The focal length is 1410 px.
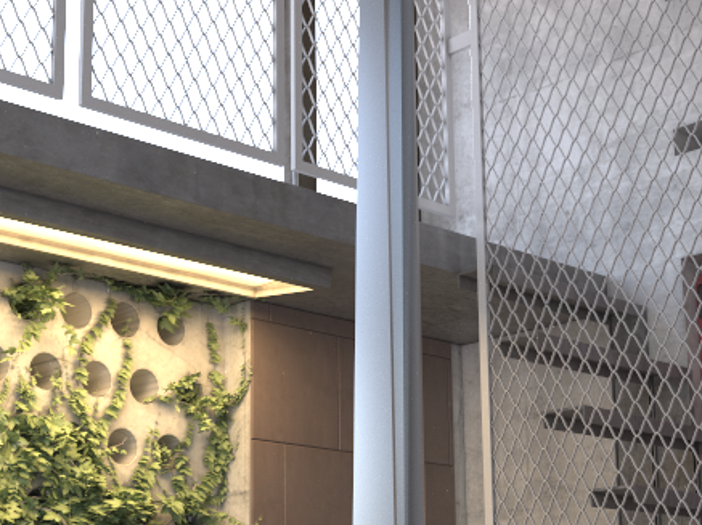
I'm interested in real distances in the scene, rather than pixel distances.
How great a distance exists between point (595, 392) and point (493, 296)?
82 cm

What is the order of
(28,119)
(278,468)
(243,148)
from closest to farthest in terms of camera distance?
(28,119) → (243,148) → (278,468)

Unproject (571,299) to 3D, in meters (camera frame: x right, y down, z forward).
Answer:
(0.86, 0.15, 5.62)

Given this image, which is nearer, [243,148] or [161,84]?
[243,148]

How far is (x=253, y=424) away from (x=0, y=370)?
106 centimetres

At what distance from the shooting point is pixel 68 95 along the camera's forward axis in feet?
18.3

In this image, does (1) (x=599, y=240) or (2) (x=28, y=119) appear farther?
(1) (x=599, y=240)

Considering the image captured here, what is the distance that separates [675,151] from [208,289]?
2.04 metres

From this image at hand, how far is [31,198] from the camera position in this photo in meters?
4.45

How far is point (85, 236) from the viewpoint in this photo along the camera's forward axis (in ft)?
15.2

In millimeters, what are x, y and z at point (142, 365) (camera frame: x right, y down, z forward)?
(-829, 408, 5528)

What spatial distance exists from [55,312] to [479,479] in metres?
2.30

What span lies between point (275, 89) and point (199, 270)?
797mm

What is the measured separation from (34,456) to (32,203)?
1066 mm

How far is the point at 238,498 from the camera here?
5.60m

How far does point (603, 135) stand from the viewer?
6.31m

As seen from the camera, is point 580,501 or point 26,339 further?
point 580,501

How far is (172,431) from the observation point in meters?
5.56

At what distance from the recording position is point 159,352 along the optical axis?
221 inches

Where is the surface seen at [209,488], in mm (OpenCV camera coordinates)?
(-569, 911, 5589)

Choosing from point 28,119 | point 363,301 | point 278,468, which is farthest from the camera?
point 278,468

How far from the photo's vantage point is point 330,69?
671 cm

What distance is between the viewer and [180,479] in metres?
5.48
